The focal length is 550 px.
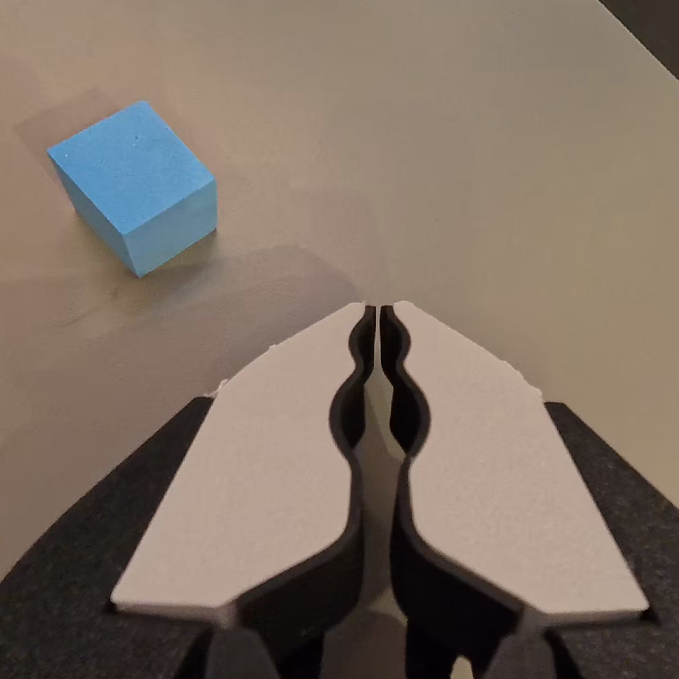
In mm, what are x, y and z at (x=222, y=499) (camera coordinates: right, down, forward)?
(-16, 22, 77)

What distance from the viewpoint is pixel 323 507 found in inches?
2.95

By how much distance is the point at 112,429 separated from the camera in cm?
13.5

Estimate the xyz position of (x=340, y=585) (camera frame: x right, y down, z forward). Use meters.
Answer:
(0.001, 0.032, 0.070)

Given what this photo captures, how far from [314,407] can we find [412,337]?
28mm

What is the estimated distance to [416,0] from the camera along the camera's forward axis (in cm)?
19.1

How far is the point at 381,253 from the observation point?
6.40 inches

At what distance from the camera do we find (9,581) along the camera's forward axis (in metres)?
0.07

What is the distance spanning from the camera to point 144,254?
13.6cm

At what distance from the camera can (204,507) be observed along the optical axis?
0.249 ft

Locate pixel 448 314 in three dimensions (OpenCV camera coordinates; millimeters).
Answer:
(33, -7, 161)

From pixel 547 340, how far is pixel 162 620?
0.14 metres

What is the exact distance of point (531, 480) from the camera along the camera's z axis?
0.08m

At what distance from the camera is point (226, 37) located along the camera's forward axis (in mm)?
172
